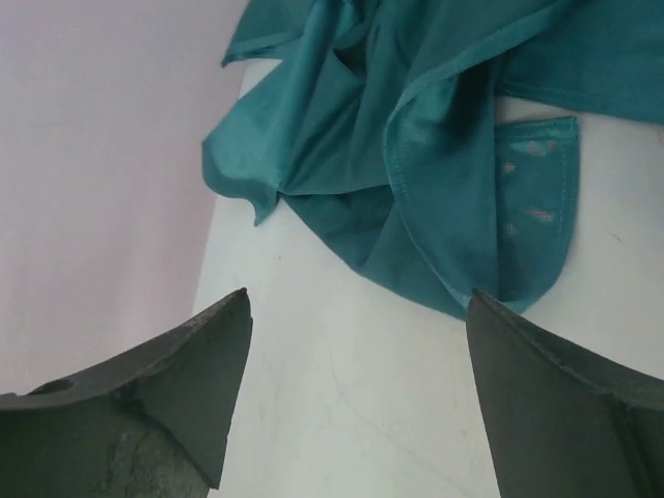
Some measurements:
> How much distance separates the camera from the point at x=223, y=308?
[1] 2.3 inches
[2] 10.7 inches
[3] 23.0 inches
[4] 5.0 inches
4
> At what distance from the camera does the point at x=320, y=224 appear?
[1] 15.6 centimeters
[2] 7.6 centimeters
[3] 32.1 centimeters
3
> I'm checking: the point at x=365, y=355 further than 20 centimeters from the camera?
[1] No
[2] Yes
2
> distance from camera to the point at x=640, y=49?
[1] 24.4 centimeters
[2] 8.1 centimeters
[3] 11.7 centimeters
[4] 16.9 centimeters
4
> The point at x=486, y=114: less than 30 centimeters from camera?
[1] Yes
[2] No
1
